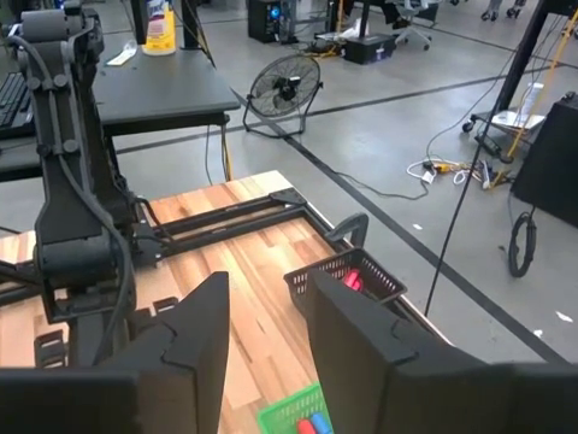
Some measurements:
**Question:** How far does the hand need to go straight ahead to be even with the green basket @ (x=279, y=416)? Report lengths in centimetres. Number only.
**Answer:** 25.1

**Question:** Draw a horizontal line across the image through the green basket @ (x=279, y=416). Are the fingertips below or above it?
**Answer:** above

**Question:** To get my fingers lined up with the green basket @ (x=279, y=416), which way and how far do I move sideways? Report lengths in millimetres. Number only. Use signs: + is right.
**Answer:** 45

